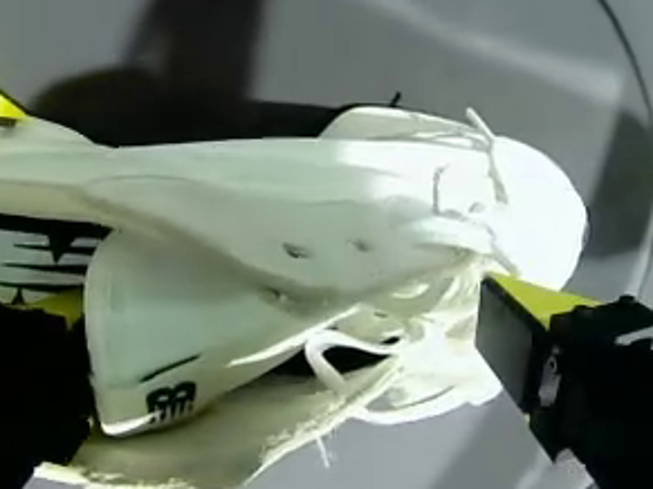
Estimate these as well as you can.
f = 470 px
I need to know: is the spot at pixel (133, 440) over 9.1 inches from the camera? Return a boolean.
false
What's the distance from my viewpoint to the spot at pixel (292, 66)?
about 6.8 inches
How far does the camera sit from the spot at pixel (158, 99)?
about 6.1 inches
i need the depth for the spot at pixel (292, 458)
about 8.8 inches
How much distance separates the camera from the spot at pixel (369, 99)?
about 7.5 inches
